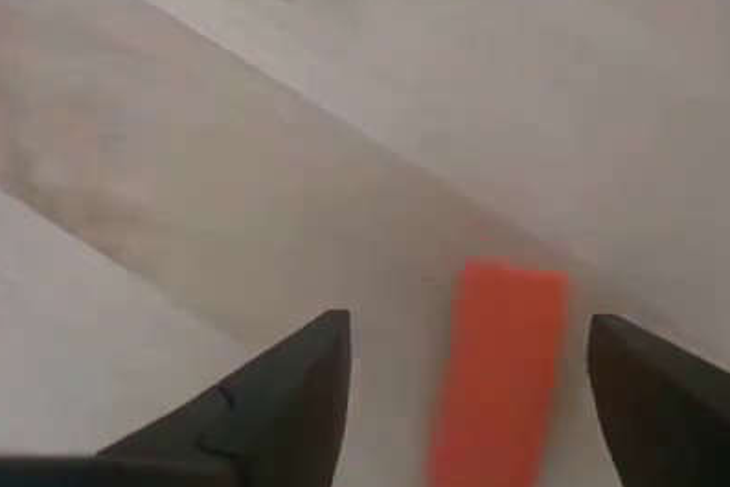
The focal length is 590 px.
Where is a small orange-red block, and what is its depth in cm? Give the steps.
Pixel: (495, 385)
Edges: (444, 380), (553, 398)
Apparent size = √((553 − 444)² + (398 − 380)²) = 110 px
Real size ≈ 2.1 cm
Depth = focal length × real size ÷ apparent size = 590 × 2.1 ÷ 110 = 11.3 cm
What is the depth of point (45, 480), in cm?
3.3
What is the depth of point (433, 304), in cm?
11.5
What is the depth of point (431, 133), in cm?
11.5
